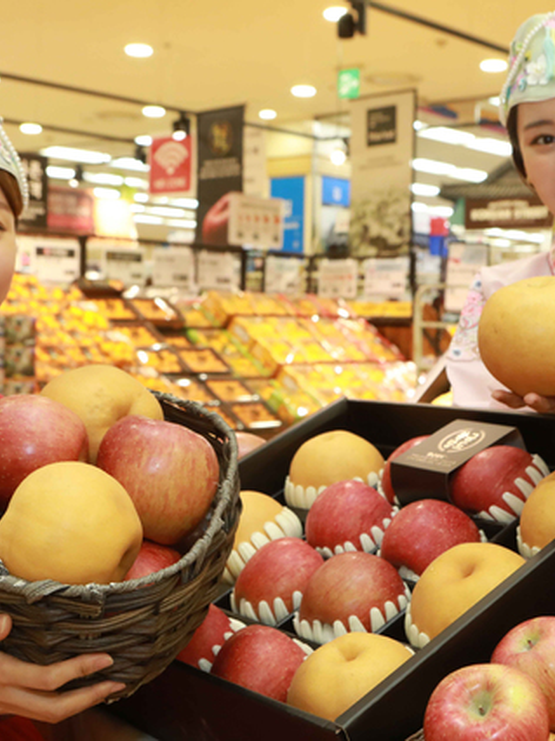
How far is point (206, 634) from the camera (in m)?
1.281
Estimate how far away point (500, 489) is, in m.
1.558
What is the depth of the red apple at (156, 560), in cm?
116.4
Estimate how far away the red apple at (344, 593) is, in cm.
133.5
